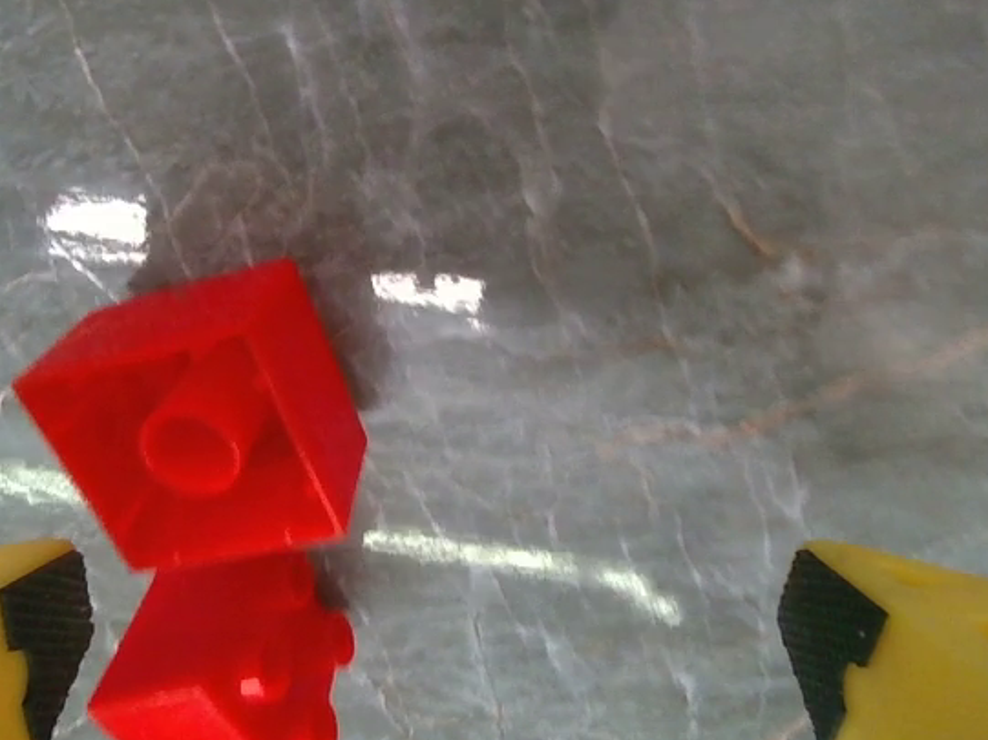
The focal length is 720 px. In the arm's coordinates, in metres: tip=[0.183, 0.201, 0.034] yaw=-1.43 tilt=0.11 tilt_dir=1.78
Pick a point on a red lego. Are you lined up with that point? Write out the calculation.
Red lego: pixel (194, 410)
Where the gripper would land: (449, 465)
Offset right in the image ≈ -0.029 m
Offset up in the image ≈ 0.023 m
Image right, in the arm's axes = (cos(yaw), sin(yaw)) = (cos(-1.43), sin(-1.43)) = (0.140, -0.990)
Image up, in the arm's axes = (-sin(yaw), cos(yaw)) = (0.990, 0.140)
Move = offset right × image right + offset up × image up = -0.029 × (0.140, -0.990) + 0.023 × (0.990, 0.140) = (0.019, 0.032) m
Target = tip + move = (0.183, 0.201) + (0.019, 0.032) = (0.202, 0.233) m
Length of the move = √(0.019² + 0.032²) = 0.037 m
Lined up (within 0.02 m)? 0.037 ≥ 0.02, so no
